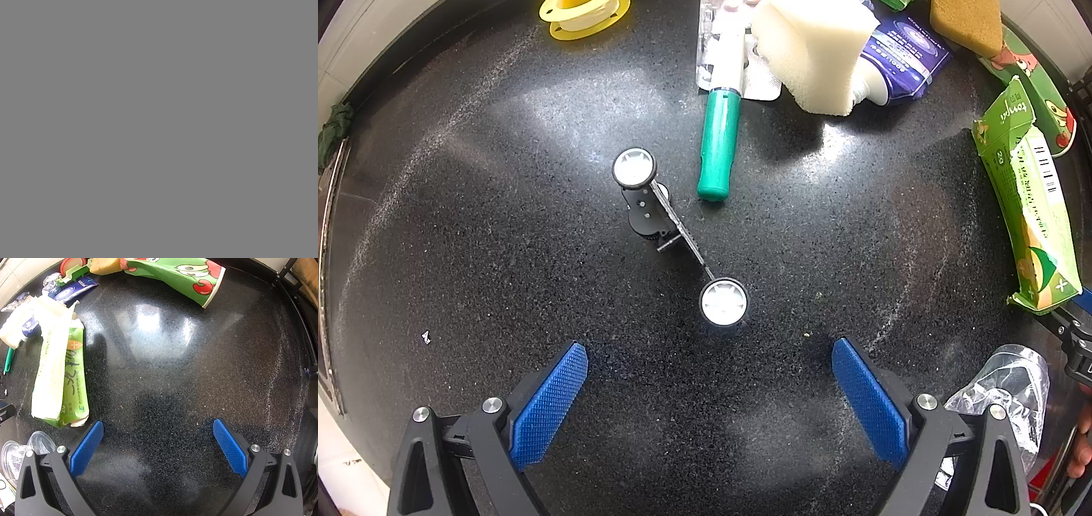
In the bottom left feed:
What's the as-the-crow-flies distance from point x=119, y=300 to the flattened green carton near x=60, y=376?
They're about 10.5 cm apart.
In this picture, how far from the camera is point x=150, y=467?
Approximately 9.5 cm.
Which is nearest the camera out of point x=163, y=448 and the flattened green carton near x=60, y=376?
I'd say the flattened green carton near x=60, y=376.
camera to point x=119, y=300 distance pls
Maybe 11.8 cm.
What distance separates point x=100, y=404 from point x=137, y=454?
About 5.1 cm apart.
